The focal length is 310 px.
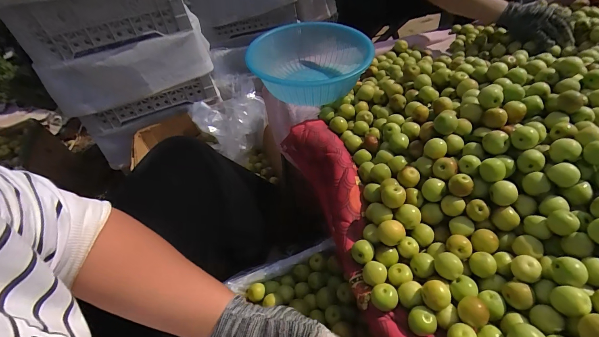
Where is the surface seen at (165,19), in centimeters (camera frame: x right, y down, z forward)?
(-42.8, -47.8, 101.1)

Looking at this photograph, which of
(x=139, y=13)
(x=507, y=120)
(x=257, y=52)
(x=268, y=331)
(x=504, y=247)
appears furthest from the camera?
(x=139, y=13)

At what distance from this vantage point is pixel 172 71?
102.6 cm

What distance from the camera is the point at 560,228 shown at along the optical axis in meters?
0.367

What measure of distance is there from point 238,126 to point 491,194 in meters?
0.784

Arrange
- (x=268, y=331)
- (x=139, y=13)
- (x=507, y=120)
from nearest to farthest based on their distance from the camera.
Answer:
(x=268, y=331) → (x=507, y=120) → (x=139, y=13)

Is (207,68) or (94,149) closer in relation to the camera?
(207,68)

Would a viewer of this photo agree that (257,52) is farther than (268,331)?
Yes

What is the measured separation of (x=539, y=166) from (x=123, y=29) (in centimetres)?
112.3

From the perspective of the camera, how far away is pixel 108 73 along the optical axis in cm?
99.9

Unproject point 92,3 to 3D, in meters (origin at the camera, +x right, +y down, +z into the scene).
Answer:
(-0.590, -0.474, 0.915)

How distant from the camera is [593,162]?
0.386 meters

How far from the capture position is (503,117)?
0.453 m

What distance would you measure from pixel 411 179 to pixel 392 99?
0.687 ft

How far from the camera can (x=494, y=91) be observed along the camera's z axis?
459mm

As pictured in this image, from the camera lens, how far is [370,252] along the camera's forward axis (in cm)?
43.1

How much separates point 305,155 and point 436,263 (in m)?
0.315

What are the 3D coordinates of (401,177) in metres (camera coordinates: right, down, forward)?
(0.154, 0.014, 0.461)

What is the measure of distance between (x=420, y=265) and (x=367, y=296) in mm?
82

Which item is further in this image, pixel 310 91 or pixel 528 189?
pixel 310 91

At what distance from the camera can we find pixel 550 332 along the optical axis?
0.326m

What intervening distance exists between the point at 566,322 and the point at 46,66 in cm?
128.4

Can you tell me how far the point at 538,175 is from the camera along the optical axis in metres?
0.400
